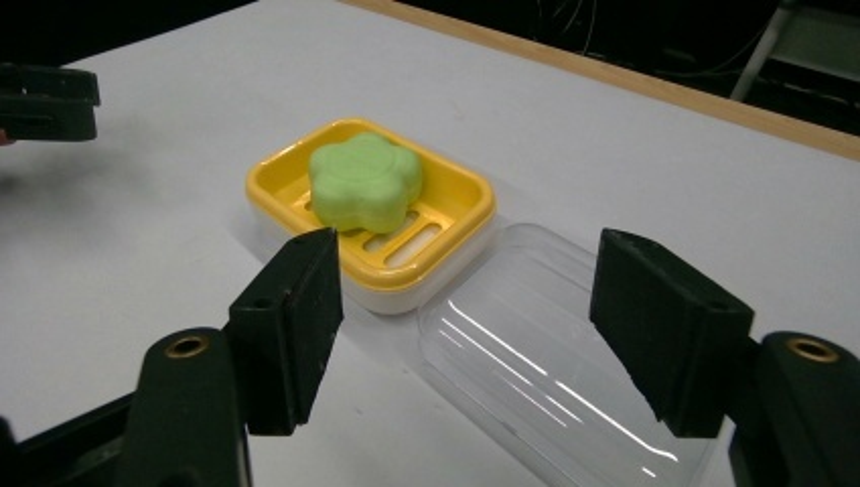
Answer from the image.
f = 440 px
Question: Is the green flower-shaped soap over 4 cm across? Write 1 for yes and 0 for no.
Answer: 1

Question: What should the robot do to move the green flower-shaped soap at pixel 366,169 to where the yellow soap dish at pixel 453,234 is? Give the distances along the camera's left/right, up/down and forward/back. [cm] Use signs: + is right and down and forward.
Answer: [+4.6, +3.5, -2.1]

